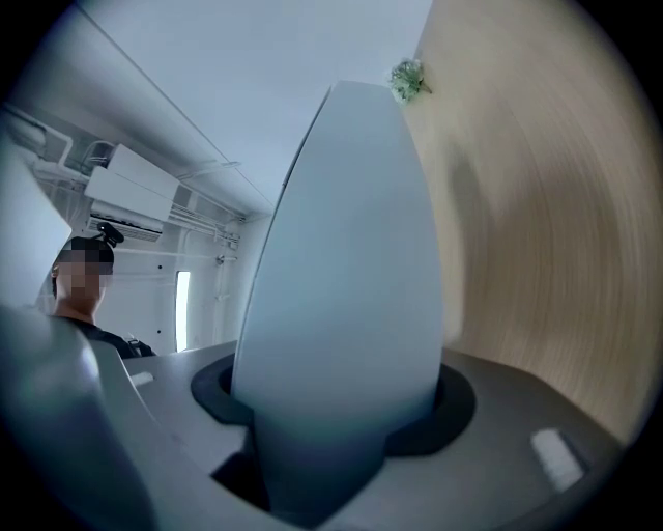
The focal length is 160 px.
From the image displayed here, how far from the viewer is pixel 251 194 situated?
207.7 cm

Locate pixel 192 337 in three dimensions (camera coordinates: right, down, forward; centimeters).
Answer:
(-265.9, 144.3, 223.5)

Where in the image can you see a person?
(82,290)

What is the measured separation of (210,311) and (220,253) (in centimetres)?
123.7

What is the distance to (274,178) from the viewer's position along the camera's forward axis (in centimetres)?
157.9

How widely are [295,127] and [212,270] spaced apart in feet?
9.642

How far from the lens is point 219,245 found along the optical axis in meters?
2.644

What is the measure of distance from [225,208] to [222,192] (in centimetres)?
50.4

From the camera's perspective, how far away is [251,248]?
10.219 feet

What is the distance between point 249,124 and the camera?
79.9 centimetres

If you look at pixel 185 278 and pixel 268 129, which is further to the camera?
pixel 185 278

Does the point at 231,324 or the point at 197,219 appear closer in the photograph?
the point at 197,219

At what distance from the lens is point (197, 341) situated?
235.7 centimetres

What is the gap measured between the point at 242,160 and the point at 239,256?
235.2 cm

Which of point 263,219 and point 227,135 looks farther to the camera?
point 263,219

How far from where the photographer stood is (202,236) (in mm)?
2224

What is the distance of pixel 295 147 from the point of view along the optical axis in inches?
40.82

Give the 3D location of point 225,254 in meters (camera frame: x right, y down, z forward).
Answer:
(-2.170, -0.153, 2.855)

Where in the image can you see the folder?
(343, 258)
